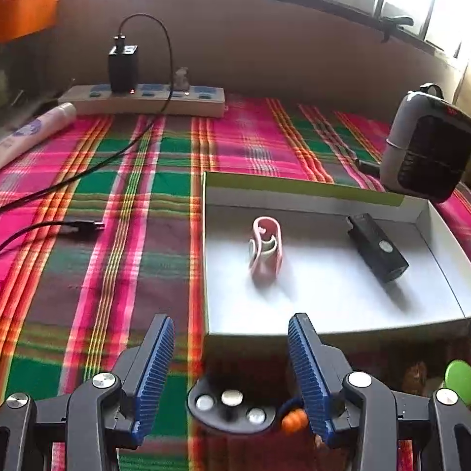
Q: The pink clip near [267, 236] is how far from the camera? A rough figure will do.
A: Roughly 231 millimetres
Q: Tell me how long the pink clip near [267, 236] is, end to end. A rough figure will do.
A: Roughly 42 millimetres
